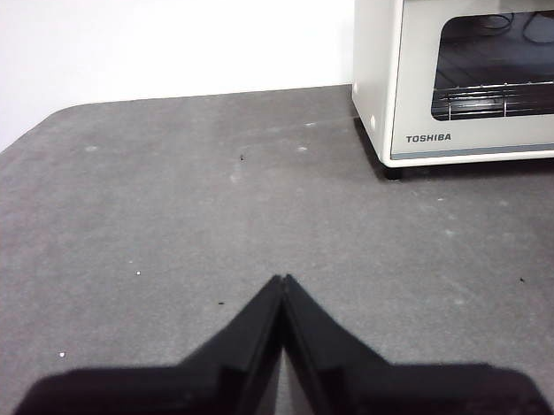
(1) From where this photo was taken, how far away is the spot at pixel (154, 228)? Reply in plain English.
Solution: Measured from the camera, the spot at pixel (154, 228) is 0.372 meters away.
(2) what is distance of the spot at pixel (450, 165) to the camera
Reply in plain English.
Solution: In this image, the depth of the spot at pixel (450, 165) is roughly 0.434 meters.
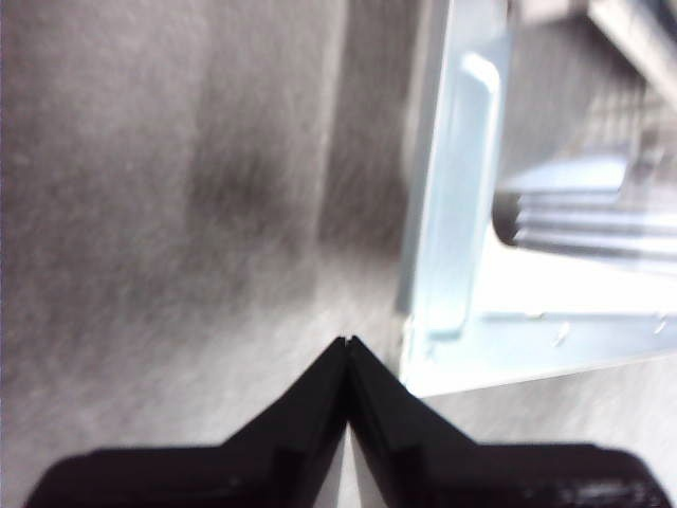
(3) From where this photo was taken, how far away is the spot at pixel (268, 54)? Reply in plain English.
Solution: Measured from the camera, the spot at pixel (268, 54) is 0.132 meters away.
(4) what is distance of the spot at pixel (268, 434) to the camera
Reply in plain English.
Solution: In this image, the depth of the spot at pixel (268, 434) is roughly 0.082 meters.
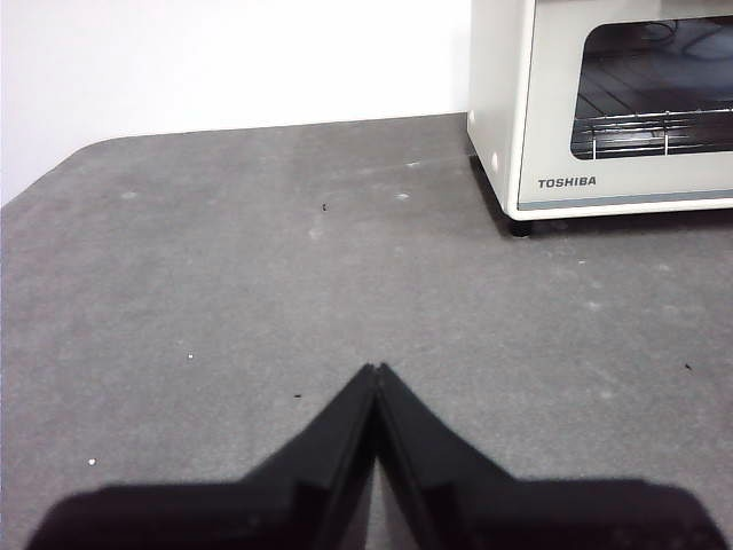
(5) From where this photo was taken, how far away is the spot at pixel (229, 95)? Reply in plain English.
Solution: Measured from the camera, the spot at pixel (229, 95) is 0.704 meters away.
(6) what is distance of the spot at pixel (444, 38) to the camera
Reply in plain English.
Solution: In this image, the depth of the spot at pixel (444, 38) is roughly 0.670 meters.
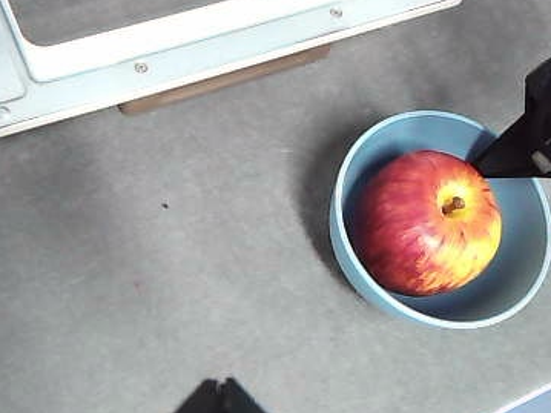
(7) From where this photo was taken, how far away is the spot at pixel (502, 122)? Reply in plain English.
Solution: Measured from the camera, the spot at pixel (502, 122) is 0.475 meters away.
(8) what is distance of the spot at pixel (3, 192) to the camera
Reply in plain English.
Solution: In this image, the depth of the spot at pixel (3, 192) is roughly 0.370 meters.
